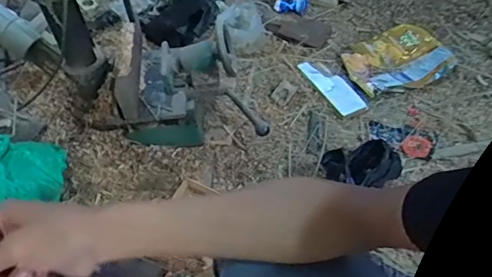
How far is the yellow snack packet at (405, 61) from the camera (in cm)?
129.6
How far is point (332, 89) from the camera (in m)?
1.235
